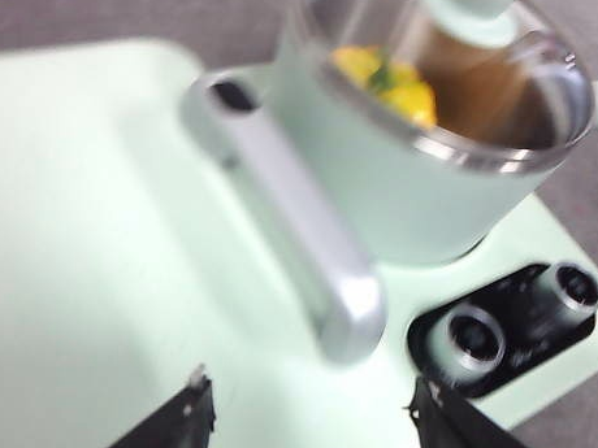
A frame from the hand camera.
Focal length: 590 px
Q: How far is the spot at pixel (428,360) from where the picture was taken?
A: Approximately 28.3 centimeters.
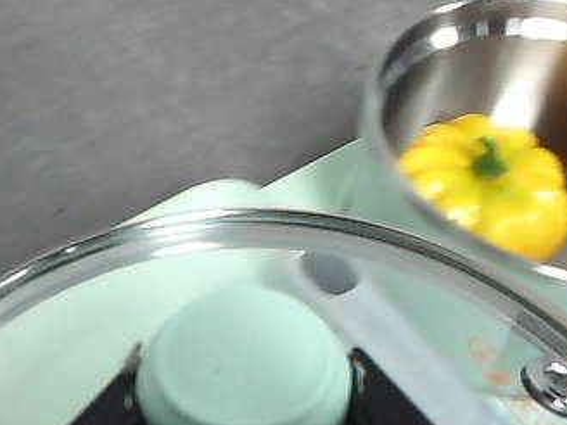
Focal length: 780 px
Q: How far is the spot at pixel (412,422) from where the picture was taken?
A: Approximately 9.7 centimeters.
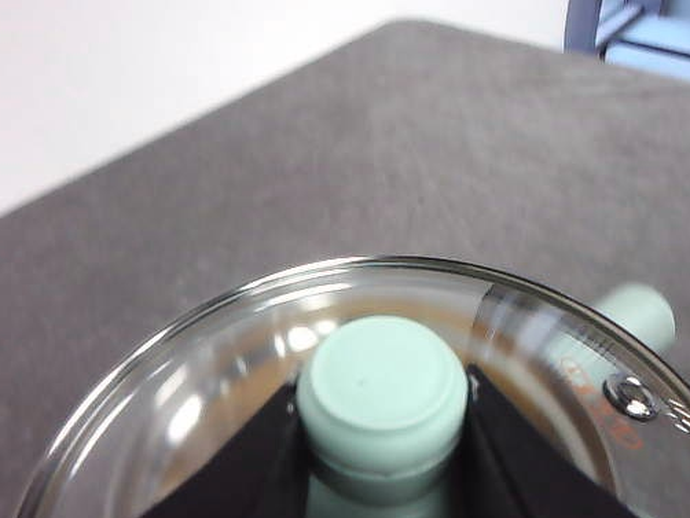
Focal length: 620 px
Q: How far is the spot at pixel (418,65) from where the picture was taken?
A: Approximately 77.0 centimeters.
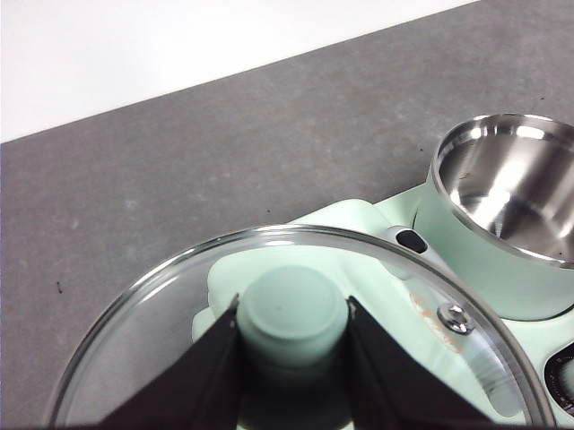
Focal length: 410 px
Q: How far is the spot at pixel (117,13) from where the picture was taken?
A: Approximately 51.8 centimeters.
